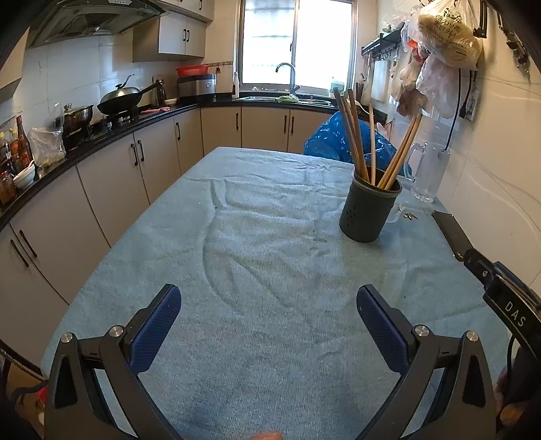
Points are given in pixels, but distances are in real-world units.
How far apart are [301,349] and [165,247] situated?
22.5 centimetres

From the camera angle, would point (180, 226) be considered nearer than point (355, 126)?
No

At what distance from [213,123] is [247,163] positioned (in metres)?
1.22

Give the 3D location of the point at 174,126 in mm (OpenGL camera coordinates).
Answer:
(-636, 668, -1178)

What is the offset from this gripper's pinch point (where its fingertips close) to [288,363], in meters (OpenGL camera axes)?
(0.018, -0.098, -0.039)

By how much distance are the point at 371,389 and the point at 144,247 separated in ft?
1.12

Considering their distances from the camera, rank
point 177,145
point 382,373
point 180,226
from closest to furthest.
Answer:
point 382,373
point 180,226
point 177,145

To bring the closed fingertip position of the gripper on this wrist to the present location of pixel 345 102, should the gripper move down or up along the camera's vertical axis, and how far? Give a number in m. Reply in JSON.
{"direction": "up", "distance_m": 0.194}

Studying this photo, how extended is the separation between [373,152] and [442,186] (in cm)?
55.6

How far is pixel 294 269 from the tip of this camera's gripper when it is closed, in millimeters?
139

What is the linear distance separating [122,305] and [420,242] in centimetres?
48.4

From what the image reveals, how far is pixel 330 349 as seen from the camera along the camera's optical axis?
0.591ft

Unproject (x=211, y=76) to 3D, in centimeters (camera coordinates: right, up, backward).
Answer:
(-46.0, 118.4, -129.7)

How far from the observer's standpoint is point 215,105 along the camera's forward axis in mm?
1384

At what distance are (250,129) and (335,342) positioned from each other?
1555mm

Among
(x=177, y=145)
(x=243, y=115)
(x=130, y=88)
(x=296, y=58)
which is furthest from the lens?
(x=296, y=58)

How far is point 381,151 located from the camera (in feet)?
2.00

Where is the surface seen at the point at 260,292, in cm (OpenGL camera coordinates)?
(-1.0, -7.8, -23.4)

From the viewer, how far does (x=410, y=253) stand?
0.29 m

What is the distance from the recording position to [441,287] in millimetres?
235

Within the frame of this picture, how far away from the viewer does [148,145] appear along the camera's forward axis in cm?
99.1

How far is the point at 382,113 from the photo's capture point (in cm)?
124.4

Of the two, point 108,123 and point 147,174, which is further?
point 147,174

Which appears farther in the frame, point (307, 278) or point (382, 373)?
point (307, 278)

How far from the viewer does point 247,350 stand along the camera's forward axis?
17.8cm

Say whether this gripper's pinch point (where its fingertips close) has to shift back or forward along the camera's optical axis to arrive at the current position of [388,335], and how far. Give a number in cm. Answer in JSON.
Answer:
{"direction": "back", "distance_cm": 6.1}

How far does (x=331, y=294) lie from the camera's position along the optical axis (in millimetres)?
235
